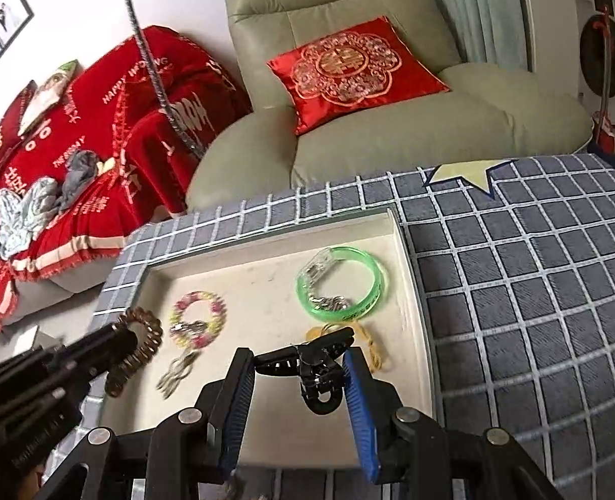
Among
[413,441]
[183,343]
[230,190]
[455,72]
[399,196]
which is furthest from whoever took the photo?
[455,72]

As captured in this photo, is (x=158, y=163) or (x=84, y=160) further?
(x=84, y=160)

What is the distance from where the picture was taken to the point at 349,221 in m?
0.289

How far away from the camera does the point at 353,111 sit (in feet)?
2.307

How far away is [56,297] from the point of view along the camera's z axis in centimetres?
122.3

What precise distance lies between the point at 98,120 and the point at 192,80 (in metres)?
0.575

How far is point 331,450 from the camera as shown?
0.182 meters

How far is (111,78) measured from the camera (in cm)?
110.5

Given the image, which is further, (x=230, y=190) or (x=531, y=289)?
(x=230, y=190)

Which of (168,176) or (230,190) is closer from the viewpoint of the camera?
(230,190)

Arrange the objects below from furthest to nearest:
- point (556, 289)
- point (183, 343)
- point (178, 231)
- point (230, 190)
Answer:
point (230, 190) > point (178, 231) > point (183, 343) > point (556, 289)

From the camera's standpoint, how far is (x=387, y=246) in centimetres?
28.8

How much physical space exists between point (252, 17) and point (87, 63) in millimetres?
1118

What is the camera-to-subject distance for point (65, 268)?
1018 mm

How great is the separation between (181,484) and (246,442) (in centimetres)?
18.7

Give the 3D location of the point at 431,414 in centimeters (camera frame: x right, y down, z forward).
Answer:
(7.6, 9.7, 15.7)

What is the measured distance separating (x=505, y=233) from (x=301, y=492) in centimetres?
28.3

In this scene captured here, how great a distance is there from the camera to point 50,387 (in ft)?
0.338

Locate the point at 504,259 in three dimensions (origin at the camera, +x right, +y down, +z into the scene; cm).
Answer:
(17.8, 0.5, 24.0)

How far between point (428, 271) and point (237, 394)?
0.217m

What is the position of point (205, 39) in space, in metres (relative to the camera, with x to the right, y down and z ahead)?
(-0.486, -1.060, 1.220)

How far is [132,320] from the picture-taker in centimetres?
16.9

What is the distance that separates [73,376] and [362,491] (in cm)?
19.0
